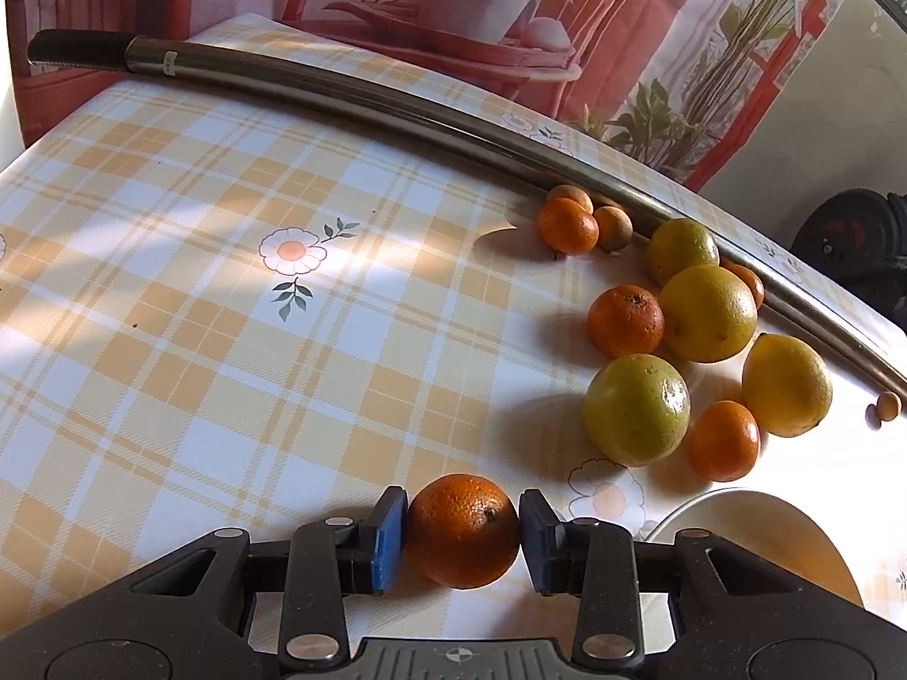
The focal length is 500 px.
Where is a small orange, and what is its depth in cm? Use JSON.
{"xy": [460, 527], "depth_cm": 13.1}
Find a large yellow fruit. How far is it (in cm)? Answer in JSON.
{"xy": [710, 312], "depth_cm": 23.2}
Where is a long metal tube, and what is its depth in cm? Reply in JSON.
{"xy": [355, 99], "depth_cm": 27.3}
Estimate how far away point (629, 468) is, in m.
0.214
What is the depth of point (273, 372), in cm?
18.3
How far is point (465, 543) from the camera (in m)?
0.130
